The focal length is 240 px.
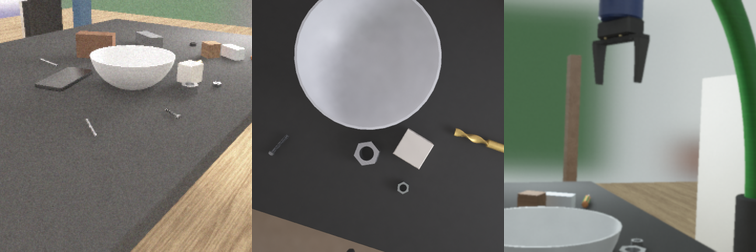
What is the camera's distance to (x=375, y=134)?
1.188 feet

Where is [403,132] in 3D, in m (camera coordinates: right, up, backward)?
(0.038, -0.010, -0.356)

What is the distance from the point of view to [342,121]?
30.6cm

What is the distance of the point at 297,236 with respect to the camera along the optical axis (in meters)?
0.946

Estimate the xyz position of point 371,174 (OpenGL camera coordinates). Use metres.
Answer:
(-0.008, -0.073, -0.364)

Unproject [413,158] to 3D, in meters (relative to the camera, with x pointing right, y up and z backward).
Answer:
(0.047, -0.044, -0.312)

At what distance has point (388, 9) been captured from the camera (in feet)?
1.059

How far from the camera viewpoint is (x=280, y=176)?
1.263 feet

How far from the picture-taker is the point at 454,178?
0.346m

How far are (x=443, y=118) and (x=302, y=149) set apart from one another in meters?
0.215

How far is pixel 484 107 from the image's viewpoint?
33.7 cm

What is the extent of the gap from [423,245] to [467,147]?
16.4 centimetres

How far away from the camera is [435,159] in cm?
34.9

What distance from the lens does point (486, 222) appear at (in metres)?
0.340
